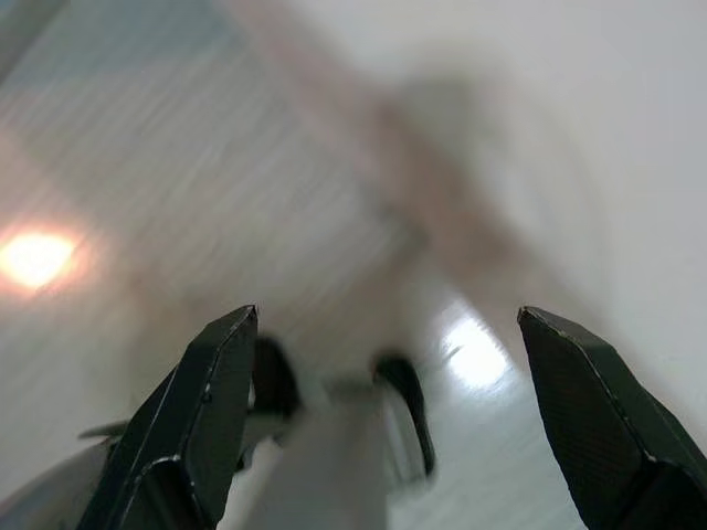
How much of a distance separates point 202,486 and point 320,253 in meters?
0.612

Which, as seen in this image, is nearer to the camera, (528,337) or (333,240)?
(528,337)

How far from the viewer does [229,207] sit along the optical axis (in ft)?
2.397

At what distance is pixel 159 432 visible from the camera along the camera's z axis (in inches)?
2.71

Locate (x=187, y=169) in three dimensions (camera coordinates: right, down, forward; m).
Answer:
(-0.282, -0.149, 0.760)

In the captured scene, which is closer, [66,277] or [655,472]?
[655,472]

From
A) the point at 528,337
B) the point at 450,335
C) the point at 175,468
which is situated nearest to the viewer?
the point at 175,468

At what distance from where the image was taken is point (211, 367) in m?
0.079

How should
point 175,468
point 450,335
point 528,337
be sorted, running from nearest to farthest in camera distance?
point 175,468, point 528,337, point 450,335

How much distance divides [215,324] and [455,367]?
0.570 meters

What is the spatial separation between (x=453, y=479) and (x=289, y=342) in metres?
0.305

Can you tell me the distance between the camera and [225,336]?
90mm

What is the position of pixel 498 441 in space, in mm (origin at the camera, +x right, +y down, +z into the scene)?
(200, 253, 612)

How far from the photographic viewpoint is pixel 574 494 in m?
0.084

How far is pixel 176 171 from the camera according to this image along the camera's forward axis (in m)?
0.767

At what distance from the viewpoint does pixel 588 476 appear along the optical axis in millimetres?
79

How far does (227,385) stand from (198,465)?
17 mm

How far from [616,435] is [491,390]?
1.909 ft

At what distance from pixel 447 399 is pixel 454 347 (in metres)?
0.075

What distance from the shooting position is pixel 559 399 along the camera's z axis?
90 millimetres

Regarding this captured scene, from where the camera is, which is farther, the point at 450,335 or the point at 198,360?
the point at 450,335

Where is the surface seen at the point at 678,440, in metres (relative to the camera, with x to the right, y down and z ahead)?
(0.050, 0.028, 0.068)

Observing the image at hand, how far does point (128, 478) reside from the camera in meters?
0.063
